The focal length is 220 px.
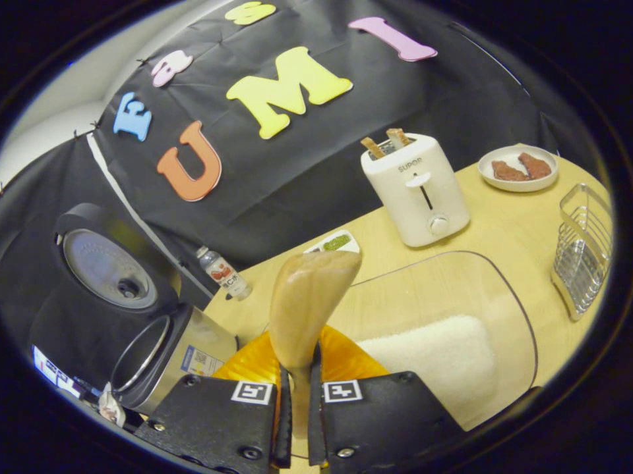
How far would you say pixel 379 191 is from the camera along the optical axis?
29.5 cm

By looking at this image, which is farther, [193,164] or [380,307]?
[193,164]

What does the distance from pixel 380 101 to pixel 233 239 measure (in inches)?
28.98

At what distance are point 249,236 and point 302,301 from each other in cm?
69.7

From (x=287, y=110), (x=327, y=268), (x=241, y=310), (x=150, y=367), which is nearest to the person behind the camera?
(x=327, y=268)

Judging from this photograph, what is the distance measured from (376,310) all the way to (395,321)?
0.04 m

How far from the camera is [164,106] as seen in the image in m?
0.52

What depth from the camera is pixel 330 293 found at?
0.245 feet

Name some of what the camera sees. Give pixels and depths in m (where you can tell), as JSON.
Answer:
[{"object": "rice", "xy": [437, 358], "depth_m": 0.155}, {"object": "clear tray", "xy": [520, 316]}, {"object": "wooden table", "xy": [503, 224]}, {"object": "wooden spoon", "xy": [309, 299], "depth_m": 0.074}]

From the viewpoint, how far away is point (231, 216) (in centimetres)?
70.7

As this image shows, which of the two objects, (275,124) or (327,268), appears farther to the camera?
(275,124)

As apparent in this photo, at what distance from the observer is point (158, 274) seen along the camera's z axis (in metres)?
0.21

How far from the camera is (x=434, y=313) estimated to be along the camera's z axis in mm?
209

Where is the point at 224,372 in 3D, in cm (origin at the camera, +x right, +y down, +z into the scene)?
(-4.0, 7.1, 7.0)

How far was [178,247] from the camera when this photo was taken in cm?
77.2

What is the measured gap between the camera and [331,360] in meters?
0.09

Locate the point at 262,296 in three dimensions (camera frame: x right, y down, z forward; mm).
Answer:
(-131, 166, 481)

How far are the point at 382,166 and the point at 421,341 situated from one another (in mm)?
254
